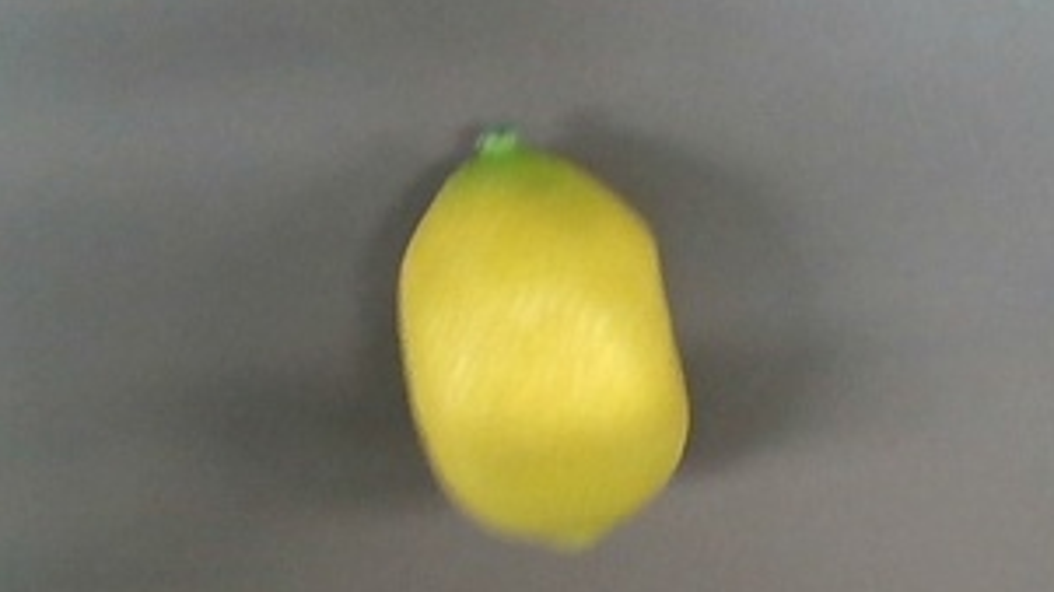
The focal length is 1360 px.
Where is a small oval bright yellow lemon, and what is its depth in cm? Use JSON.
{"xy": [544, 345], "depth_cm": 28.8}
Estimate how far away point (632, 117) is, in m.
0.32
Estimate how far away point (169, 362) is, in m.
0.34
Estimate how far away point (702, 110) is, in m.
0.32
